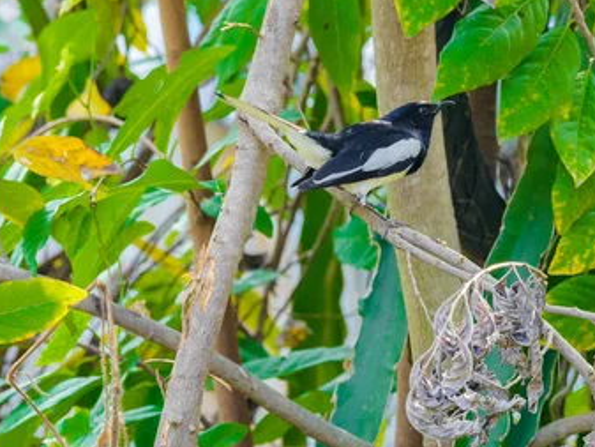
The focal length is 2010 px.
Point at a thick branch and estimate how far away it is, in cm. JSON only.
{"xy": [191, 122], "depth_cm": 201.8}
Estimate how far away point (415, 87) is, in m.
1.630
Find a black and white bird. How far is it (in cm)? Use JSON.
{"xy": [357, 147], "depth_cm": 169.6}
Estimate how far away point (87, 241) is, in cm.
169.1
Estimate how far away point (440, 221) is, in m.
1.654
